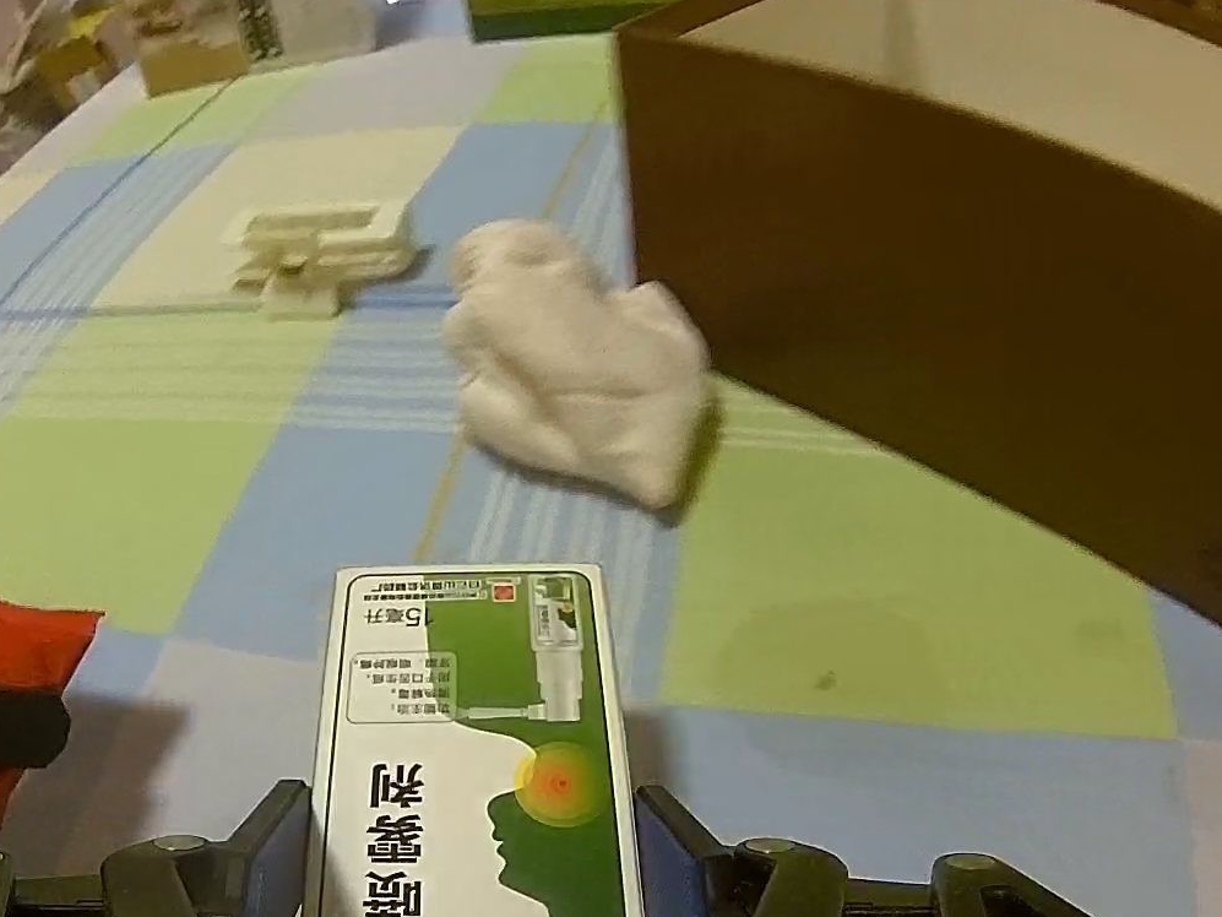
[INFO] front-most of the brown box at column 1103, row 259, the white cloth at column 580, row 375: The brown box
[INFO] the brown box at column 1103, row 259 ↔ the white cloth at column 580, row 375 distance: 14.7 centimeters
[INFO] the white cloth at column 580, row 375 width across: 8.2 centimeters
